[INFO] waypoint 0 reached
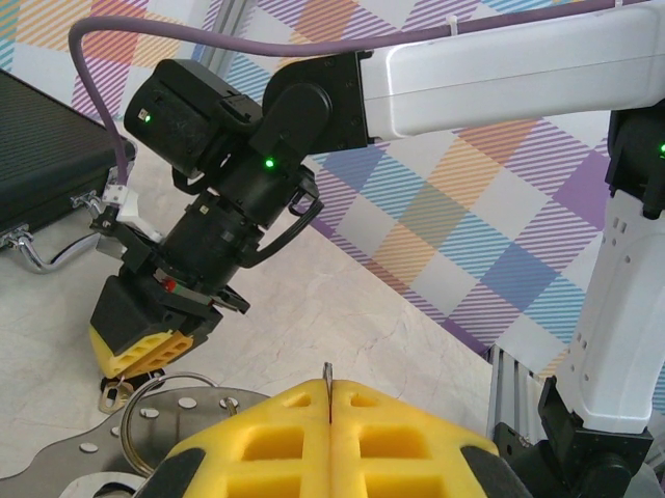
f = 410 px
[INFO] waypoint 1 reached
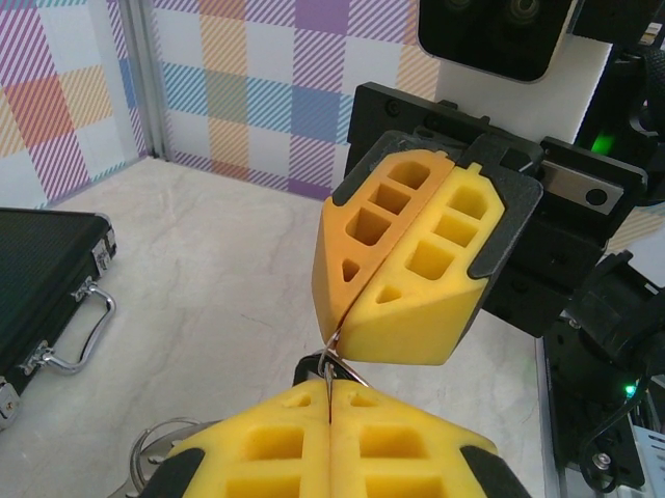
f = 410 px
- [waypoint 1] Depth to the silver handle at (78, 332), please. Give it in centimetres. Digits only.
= 43.0
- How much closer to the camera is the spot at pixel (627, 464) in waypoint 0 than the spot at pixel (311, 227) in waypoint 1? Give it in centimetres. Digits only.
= 29.8
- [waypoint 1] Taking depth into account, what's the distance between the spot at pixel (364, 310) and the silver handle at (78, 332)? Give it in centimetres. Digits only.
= 43.5
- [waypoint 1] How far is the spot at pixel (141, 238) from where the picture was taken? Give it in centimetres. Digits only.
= 57.9
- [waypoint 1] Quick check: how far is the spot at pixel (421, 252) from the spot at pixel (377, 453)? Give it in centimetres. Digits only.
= 5.5
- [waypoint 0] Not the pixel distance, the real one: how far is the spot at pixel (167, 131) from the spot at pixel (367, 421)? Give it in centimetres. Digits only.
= 25.4
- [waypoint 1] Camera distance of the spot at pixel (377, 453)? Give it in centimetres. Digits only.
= 7.3
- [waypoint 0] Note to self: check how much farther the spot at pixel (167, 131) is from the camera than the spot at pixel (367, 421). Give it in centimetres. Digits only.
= 19.9
